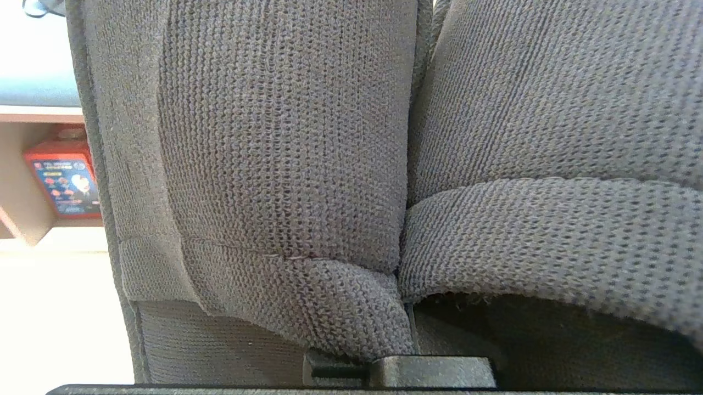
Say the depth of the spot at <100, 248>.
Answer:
0.880 meters
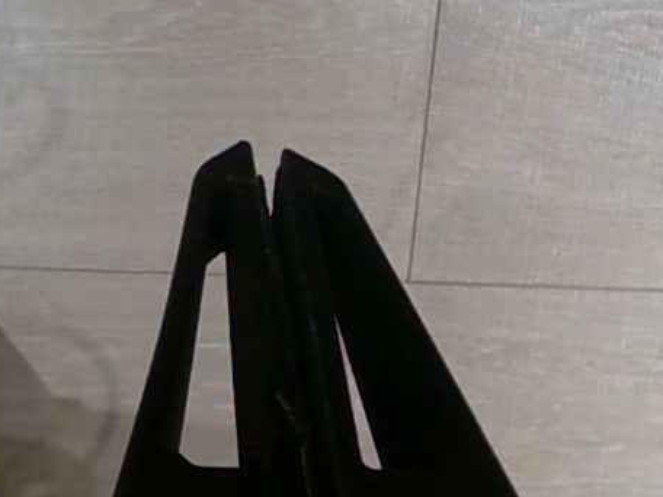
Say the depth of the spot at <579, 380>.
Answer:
0.520 meters
